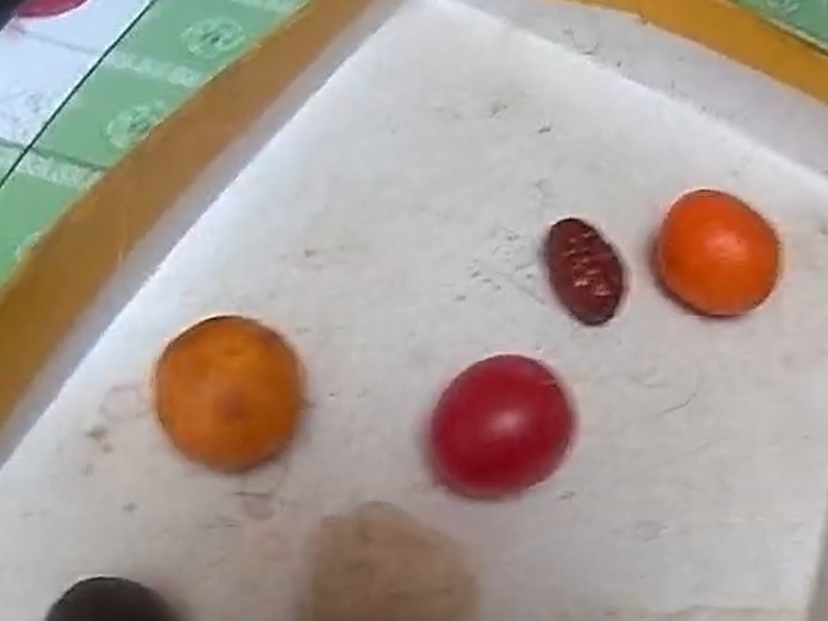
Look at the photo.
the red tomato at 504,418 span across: 3.1 cm
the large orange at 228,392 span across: 3.1 cm
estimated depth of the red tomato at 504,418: 18.6 cm
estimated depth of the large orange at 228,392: 17.3 cm
